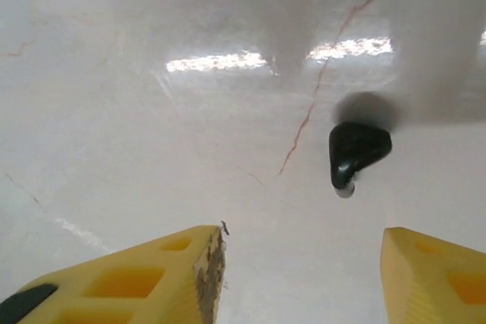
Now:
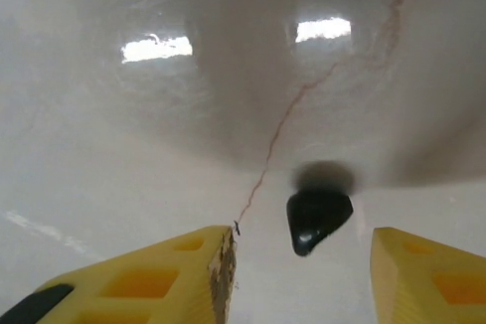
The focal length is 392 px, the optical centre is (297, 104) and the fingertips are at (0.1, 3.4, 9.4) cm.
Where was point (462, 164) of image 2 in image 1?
out of view
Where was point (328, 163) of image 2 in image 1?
[370, 96]
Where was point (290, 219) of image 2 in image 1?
[331, 151]
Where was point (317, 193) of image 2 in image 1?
[357, 126]
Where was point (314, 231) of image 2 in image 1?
[352, 161]
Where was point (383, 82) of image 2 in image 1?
[427, 2]
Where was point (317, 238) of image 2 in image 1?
[355, 167]
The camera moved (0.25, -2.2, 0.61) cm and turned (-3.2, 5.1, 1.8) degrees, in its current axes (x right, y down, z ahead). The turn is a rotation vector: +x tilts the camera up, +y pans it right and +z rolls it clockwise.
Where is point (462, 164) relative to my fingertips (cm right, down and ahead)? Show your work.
Same point in image 1: out of view, so can't triangulate
Depth ≈ 9.0 cm
Right of the camera = (x - centre x) × depth / focal length = (462 - 297) × 9.0 / 392 = 3.8 cm
Down from the camera = (y - centre y) × depth / focal length = (164 - 104) × 9.0 / 392 = 1.4 cm
Offset = (right, down, depth) - fingertips = (3.8, 1.4, 9.0) - (0.1, 3.4, 9.4) = (3.7, -2.0, -0.4) cm
If I closed now, would that point be between the fingertips? no
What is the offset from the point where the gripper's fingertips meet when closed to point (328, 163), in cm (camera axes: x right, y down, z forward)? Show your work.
Same point in image 1: (370, 96)
Lens distortion: small
With the camera's turn undone = (370, 96) rotated by (3.2, -5.1, -1.8) degrees = (334, 73)
Shift in y = 73 - 163 = -90 px
Pixels from centre = 73 - 104 = -31 px
Depth = (focal length × move down - pixels from centre × move ahead) / shift = (392 × (-2.2) - (-31) × 0.61) / (-90) = (-862.4 - (-18.91)) / (-90) = -843.49 / (-90) = 9.4 cm
Right of the camera = (x - centre x) × depth / focal length = (328 - 297) × 9.4 / 392 = 0.7 cm
Down from the camera = (y - centre y) × depth / focal length = (163 - 104) × 9.4 / 392 = 1.4 cm
Offset = (right, down, depth) - fingertips = (0.7, 1.4, 9.4) - (0.1, 3.4, 9.4) = (0.6, -2.0, 0.0) cm
If I closed now, would that point be between the fingertips? maybe
